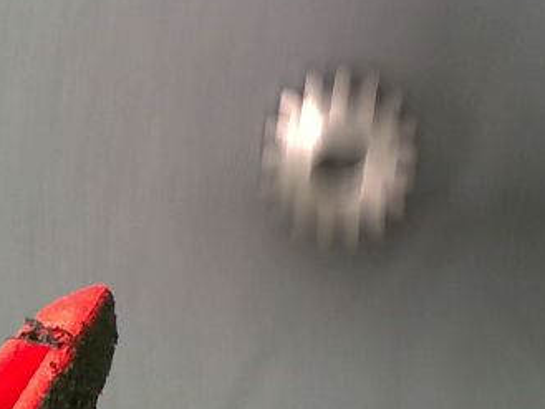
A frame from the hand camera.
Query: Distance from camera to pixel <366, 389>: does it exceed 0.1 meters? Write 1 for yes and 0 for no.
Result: 1
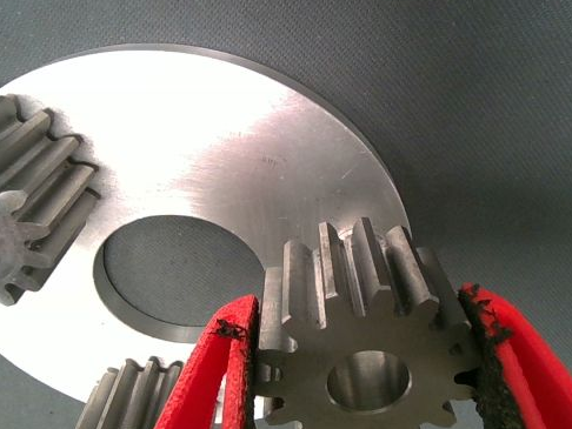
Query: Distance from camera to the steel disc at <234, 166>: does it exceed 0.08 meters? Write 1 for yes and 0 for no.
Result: 1
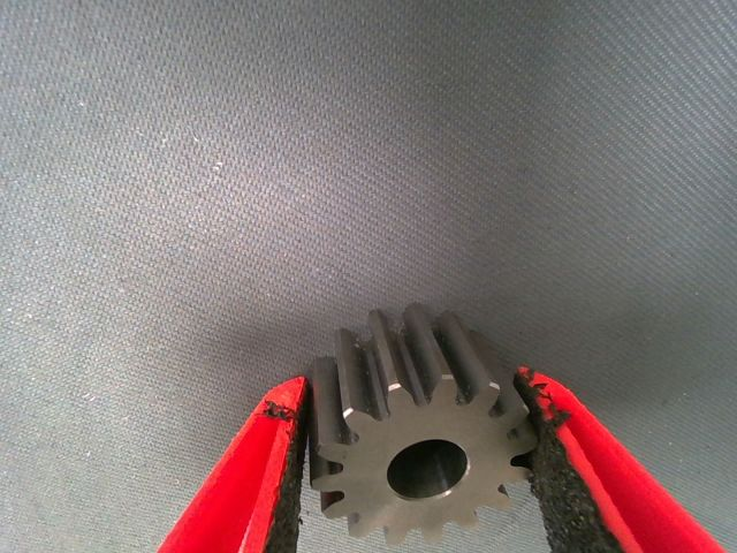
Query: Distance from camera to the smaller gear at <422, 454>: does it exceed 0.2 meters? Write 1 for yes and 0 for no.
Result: 0
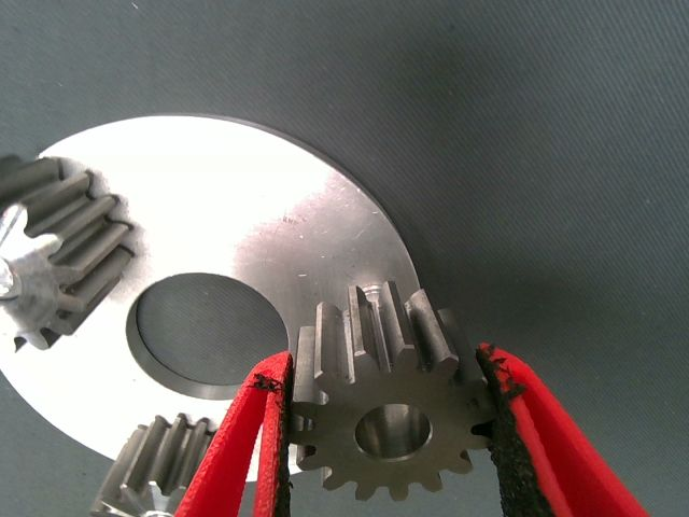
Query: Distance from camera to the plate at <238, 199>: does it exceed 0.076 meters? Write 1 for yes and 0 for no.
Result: 1
